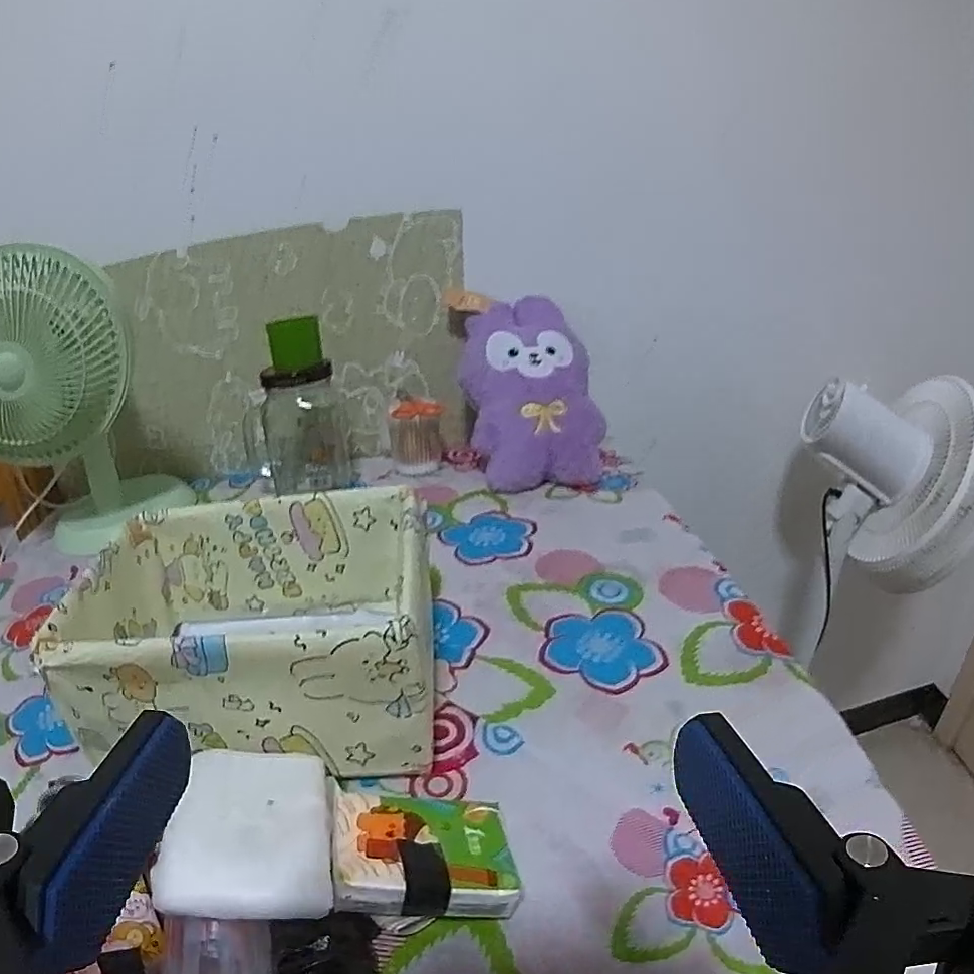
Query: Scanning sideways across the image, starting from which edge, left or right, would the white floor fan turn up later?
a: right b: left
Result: b
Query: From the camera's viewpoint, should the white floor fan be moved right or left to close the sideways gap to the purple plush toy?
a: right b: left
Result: b
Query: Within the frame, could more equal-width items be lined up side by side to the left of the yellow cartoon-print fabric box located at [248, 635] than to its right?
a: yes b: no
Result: b
